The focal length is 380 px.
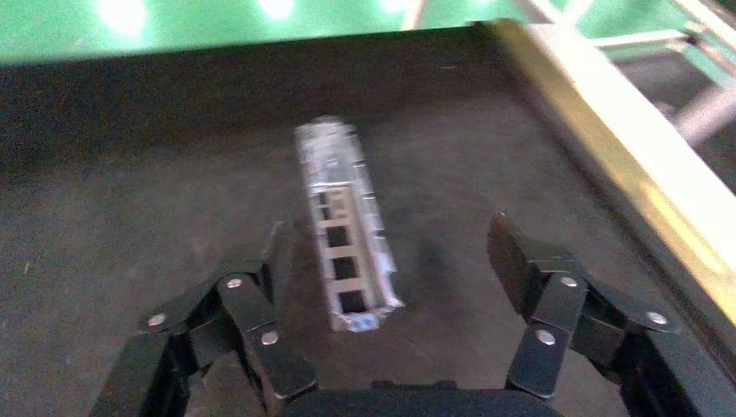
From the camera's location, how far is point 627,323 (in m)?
0.098

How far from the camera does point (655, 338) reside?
90 millimetres

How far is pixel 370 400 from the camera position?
70mm

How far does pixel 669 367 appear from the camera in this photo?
3.24 inches

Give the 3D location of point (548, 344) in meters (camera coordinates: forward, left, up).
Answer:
(0.086, -0.041, -0.030)

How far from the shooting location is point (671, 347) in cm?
8.8

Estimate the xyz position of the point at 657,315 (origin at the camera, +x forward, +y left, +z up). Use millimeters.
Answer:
(98, -76, -27)

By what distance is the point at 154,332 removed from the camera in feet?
0.309

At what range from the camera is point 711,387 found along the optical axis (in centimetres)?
7.7

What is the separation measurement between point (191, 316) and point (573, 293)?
10.5 cm

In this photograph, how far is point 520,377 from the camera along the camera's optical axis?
77mm

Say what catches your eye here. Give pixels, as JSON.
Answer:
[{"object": "black container", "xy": [130, 174]}]
